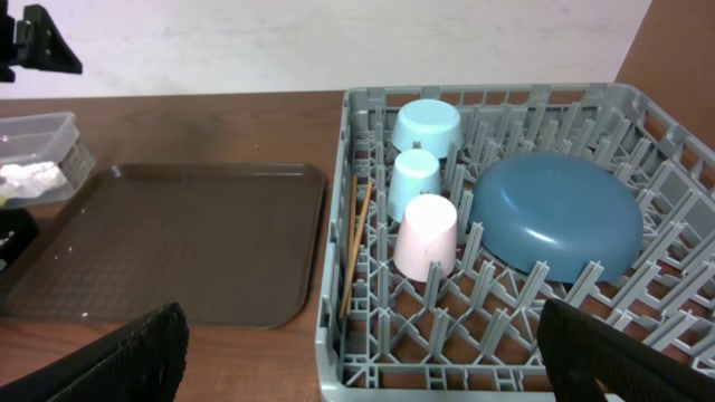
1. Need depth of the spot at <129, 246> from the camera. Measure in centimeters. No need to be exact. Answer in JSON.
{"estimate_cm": 52}
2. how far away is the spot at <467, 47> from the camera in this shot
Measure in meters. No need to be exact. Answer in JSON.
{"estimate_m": 0.76}
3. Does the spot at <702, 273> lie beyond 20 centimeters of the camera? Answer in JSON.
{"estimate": true}
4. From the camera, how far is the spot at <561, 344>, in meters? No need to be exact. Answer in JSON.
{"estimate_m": 0.09}
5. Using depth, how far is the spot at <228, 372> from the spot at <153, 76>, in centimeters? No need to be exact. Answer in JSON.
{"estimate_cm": 73}
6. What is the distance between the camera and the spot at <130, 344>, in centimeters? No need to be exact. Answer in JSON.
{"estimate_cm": 7}
